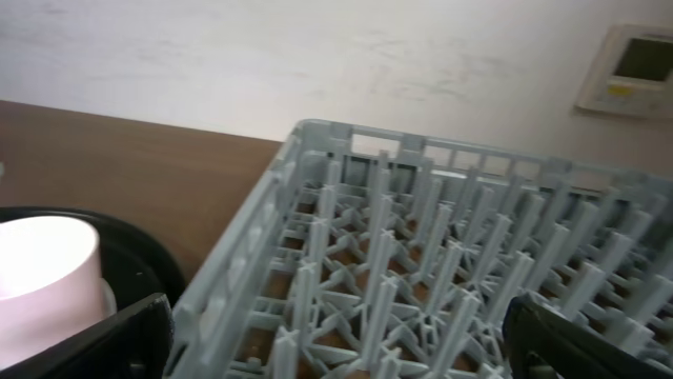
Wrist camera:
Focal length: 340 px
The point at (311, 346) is 2.2 centimeters above the table.
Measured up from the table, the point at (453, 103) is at 11.2 centimeters.
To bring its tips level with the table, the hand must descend 17.7 centimeters.
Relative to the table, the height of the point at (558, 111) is 12.5 centimeters.
